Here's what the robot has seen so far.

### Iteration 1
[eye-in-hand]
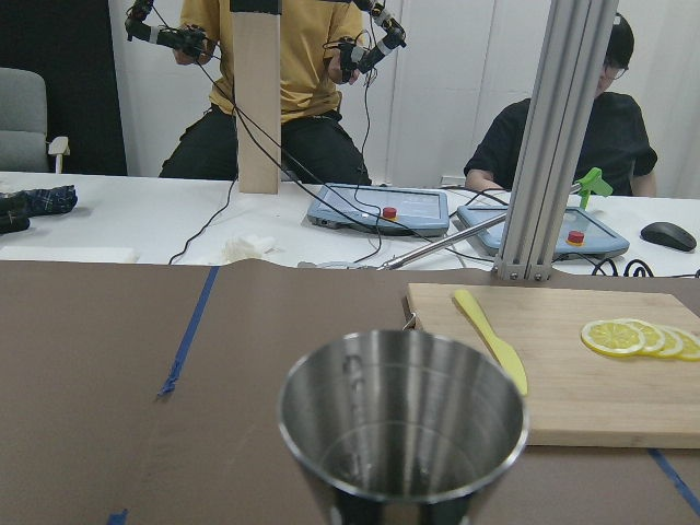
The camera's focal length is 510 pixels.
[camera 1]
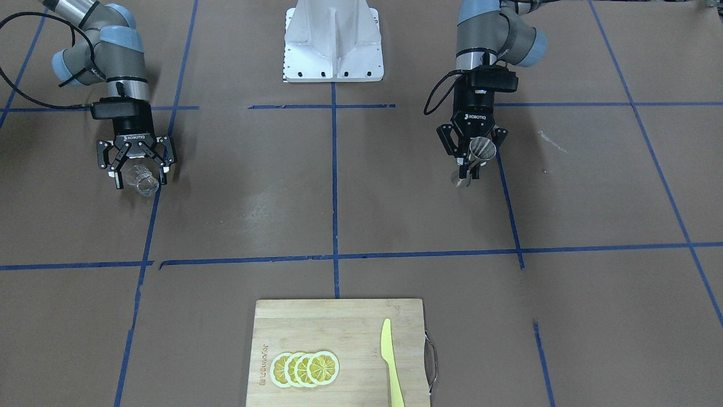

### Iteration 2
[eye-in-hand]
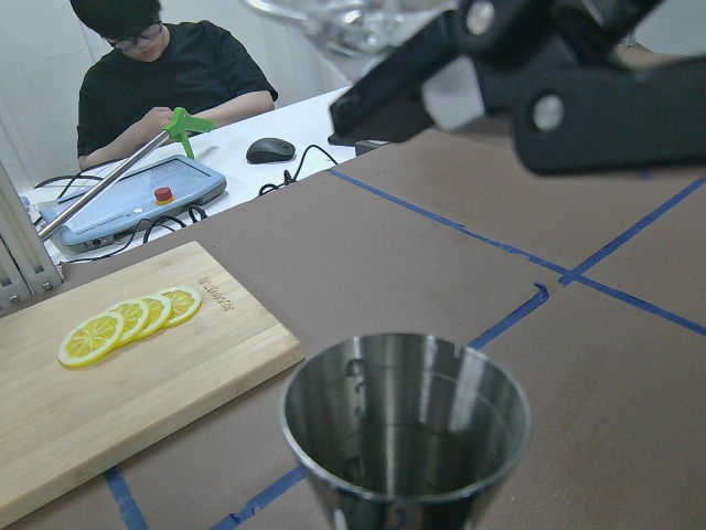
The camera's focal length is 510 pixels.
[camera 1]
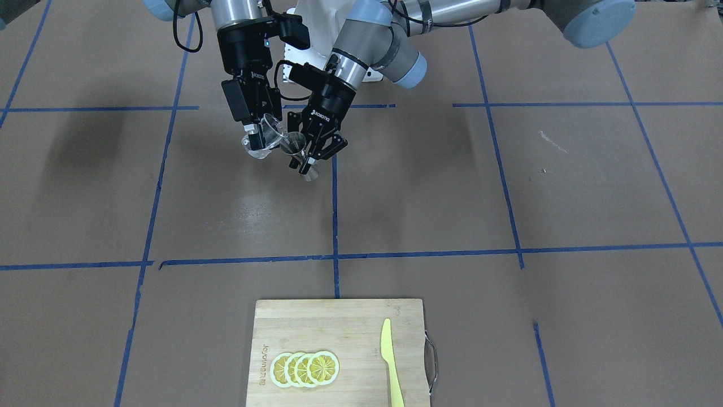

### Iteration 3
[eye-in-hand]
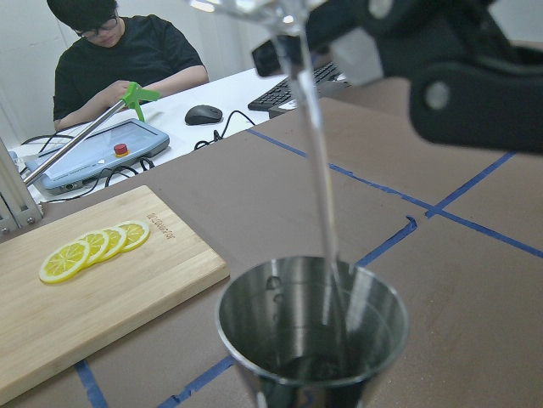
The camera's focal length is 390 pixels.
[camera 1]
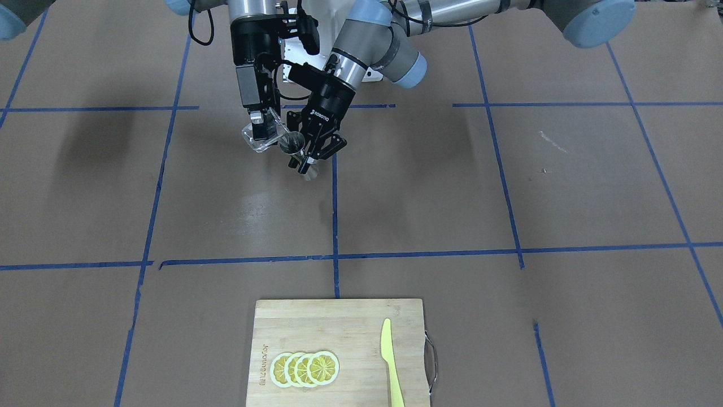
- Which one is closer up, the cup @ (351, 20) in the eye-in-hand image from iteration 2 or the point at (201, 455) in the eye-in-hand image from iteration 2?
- the cup @ (351, 20) in the eye-in-hand image from iteration 2
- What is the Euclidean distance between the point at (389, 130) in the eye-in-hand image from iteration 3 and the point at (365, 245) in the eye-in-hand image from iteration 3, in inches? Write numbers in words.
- twelve inches
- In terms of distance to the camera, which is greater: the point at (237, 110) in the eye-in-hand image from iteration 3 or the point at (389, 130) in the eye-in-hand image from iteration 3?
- the point at (237, 110) in the eye-in-hand image from iteration 3
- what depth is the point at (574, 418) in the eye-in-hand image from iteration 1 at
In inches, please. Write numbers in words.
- sixteen inches
